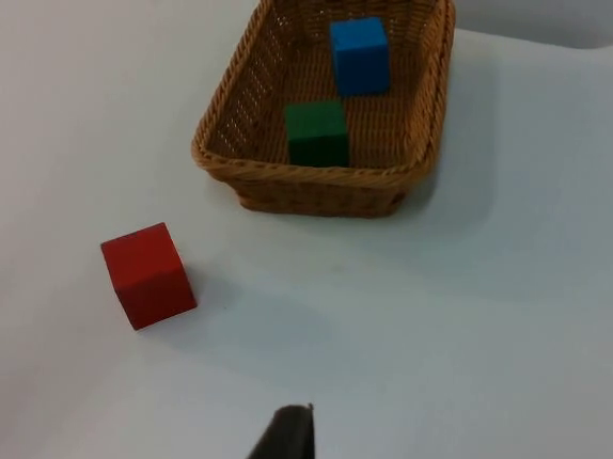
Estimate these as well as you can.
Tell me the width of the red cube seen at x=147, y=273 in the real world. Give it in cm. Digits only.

4.9

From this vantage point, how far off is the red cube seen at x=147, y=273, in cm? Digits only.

45.6

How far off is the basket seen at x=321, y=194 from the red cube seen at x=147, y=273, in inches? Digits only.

5.8

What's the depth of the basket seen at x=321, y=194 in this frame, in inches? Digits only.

20.3

